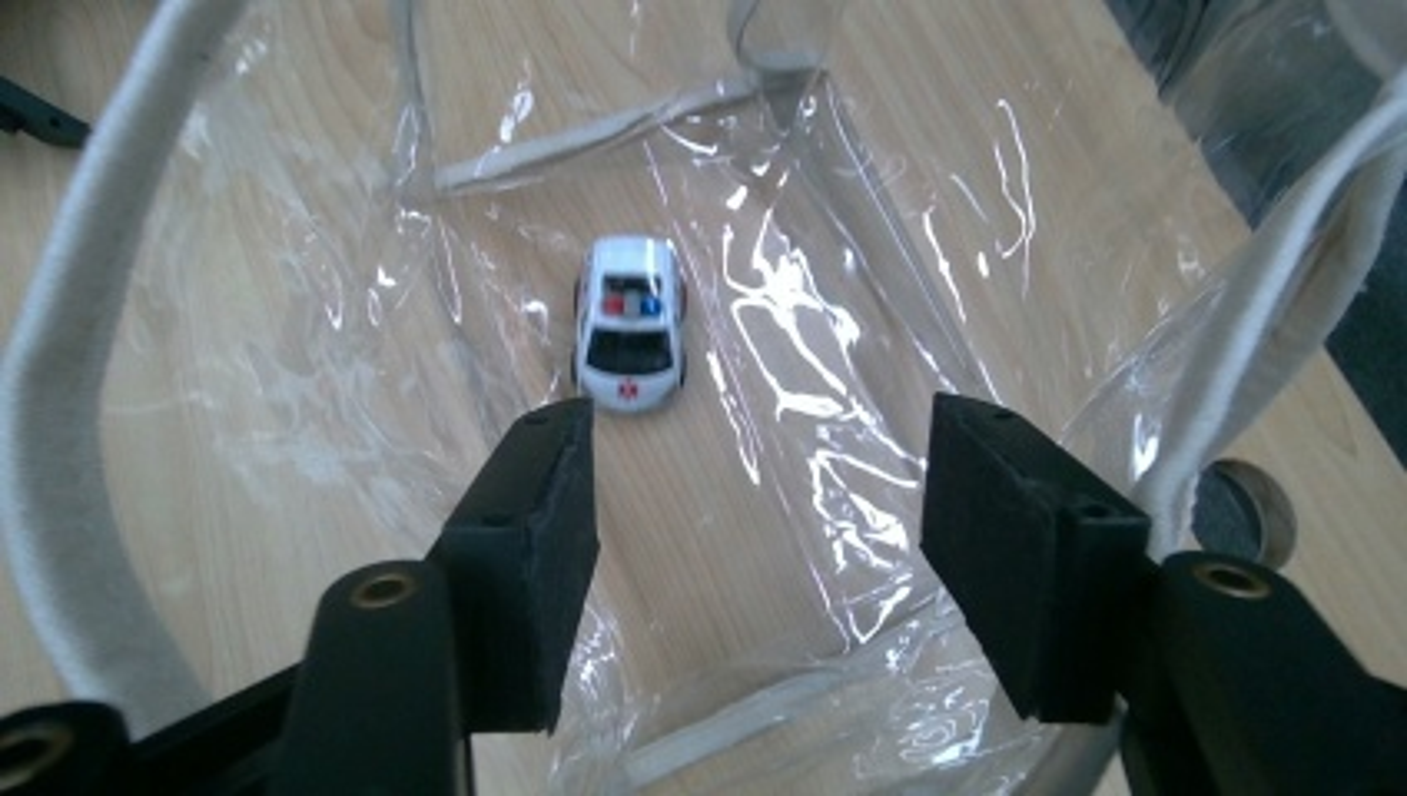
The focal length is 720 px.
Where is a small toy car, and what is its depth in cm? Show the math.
Position in the image: (632, 296)
Opposite edges: (628, 237), (628, 409)
Size in pixels = 409 − 237 = 172 px
Actual size ≈ 6.6 cm
Depth = focal length × actual size ÷ size in pixels = 720 × 6.6 ÷ 172 = 27.6 cm
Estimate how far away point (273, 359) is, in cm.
27.2
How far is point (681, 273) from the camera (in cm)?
29.4
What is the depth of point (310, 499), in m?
0.261
